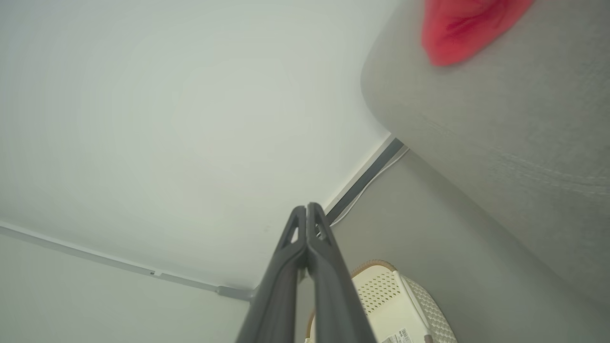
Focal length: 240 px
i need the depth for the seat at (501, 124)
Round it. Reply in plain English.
Its depth is about 19 centimetres.
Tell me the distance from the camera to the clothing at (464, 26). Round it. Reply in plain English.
Approximately 22 centimetres.
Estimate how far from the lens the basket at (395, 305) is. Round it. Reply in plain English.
About 55 centimetres.
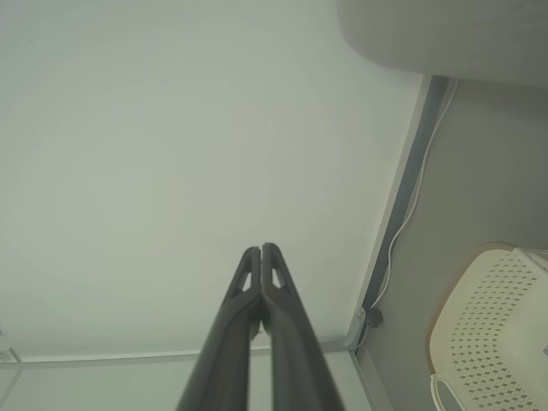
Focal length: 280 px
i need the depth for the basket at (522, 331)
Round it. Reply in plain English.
Its depth is about 48 centimetres.
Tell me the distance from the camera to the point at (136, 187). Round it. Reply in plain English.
Approximately 70 centimetres.
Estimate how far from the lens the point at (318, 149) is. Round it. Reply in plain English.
About 76 centimetres.
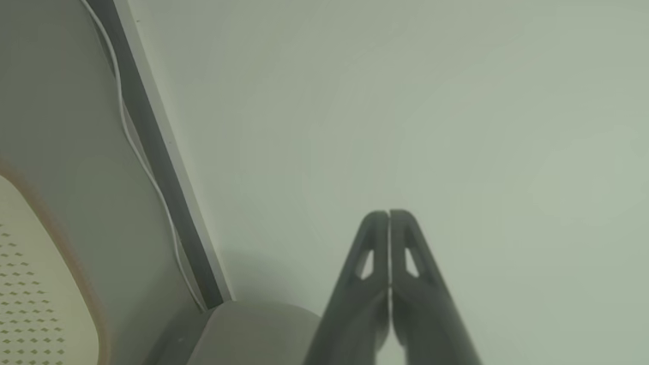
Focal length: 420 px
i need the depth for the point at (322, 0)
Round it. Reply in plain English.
Its depth is about 68 centimetres.
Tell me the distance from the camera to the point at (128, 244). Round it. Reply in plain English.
Approximately 82 centimetres.
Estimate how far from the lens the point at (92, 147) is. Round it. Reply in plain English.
About 75 centimetres.
